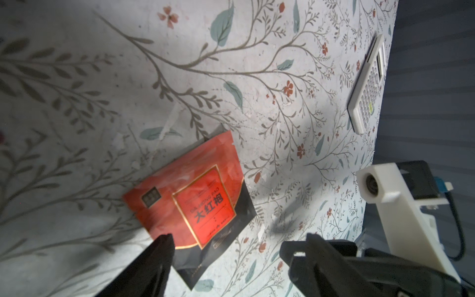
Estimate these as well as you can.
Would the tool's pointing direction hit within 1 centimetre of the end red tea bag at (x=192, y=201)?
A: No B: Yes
A
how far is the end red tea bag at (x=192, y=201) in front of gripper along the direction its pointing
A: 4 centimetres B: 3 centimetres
B
